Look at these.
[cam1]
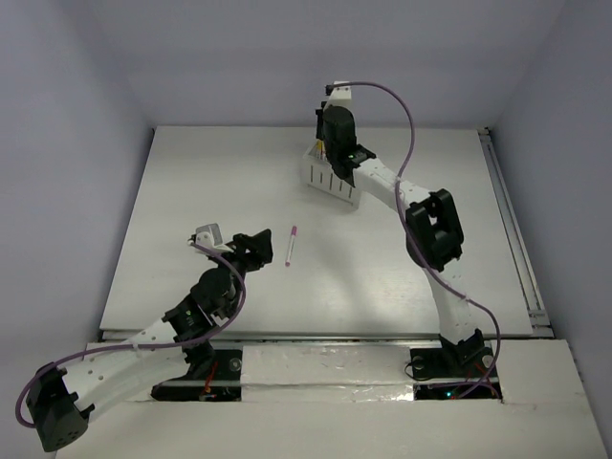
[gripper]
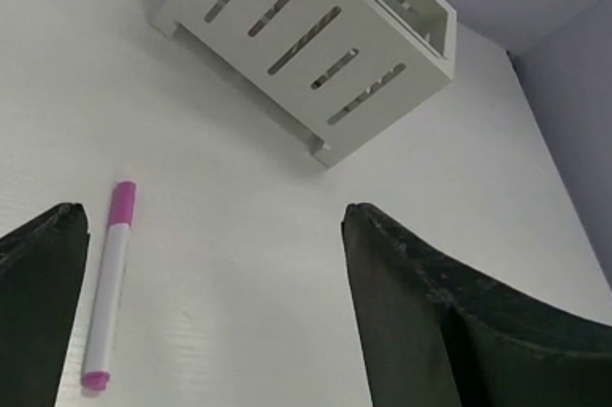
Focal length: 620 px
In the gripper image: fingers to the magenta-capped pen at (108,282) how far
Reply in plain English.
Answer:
That's about 20.9 cm.
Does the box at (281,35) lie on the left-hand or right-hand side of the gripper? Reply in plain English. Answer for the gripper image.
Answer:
My answer: right.
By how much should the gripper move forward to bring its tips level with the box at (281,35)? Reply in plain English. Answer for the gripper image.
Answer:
About 26.3 cm, forward only.
